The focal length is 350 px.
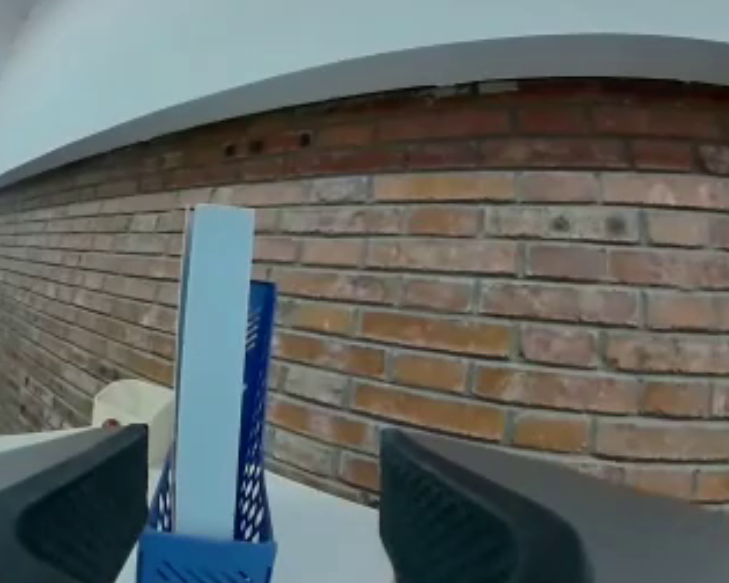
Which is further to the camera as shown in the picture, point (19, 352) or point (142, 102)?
point (19, 352)

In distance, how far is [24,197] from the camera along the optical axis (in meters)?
1.079

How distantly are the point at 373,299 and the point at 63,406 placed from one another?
0.976 m

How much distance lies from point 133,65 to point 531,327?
106.6cm

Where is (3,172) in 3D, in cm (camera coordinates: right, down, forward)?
(-150.6, -51.2, 93.3)

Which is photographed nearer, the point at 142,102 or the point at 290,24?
the point at 290,24

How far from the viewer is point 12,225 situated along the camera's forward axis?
1084 mm

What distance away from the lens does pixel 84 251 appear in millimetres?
841

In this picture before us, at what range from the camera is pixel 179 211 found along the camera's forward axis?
736mm

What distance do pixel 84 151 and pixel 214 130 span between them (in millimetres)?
507

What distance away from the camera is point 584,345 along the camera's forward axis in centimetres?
48.8

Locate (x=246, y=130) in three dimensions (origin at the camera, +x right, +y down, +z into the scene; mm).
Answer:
(-252, -365, 706)

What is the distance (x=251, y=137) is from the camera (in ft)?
2.298

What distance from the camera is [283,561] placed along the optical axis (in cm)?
36.5

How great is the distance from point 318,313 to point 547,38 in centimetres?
54.6

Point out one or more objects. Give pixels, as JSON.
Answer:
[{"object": "folder", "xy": [211, 366]}]

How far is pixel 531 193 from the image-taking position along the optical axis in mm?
532
